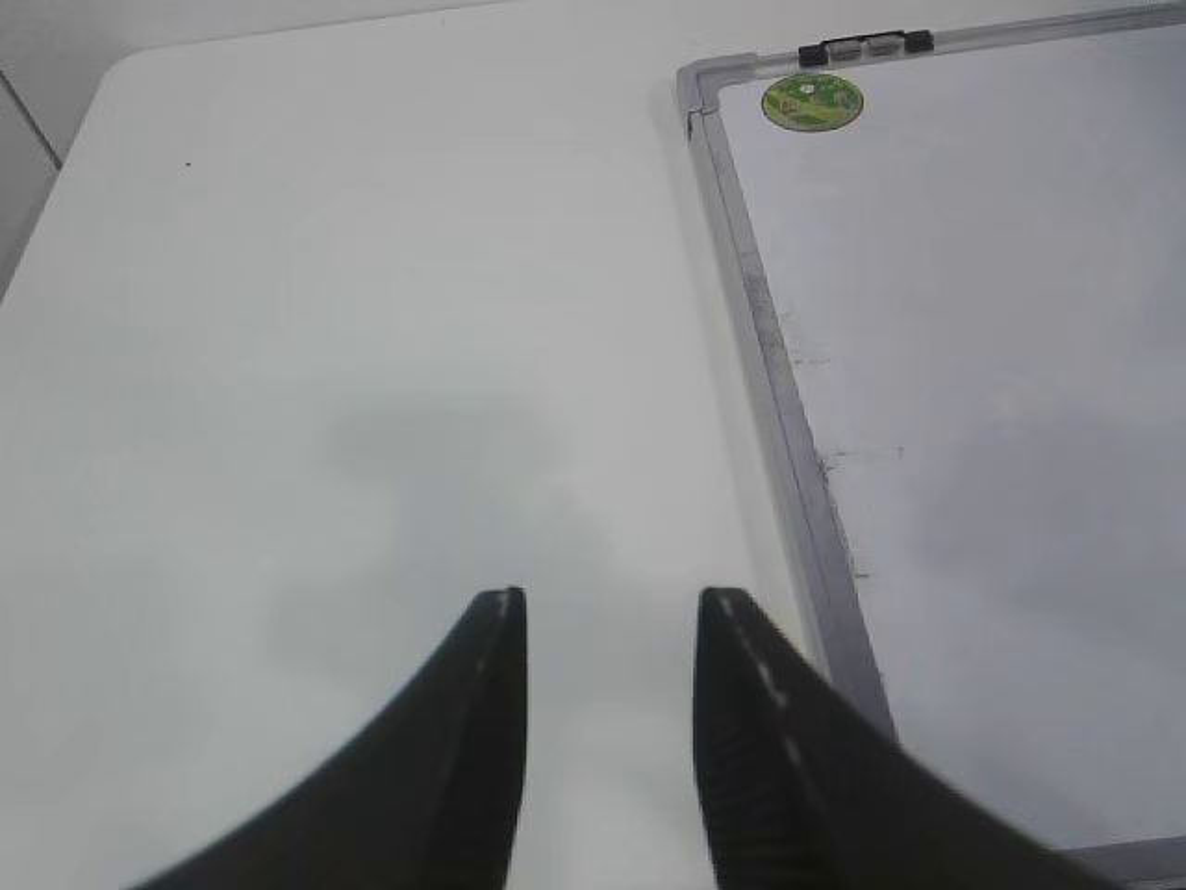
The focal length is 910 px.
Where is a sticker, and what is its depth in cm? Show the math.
Position in the image: (808, 102)
Edges: (762, 101), (862, 101)
Apparent span = 862 - 762 = 100 px
Real span ~ 5.8 cm
Depth = focal length * real span / apparent span = 910 * 5.8 / 100 = 52.8 cm
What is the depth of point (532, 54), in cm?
61.0
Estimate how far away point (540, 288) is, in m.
0.466
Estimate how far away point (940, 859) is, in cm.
6.3
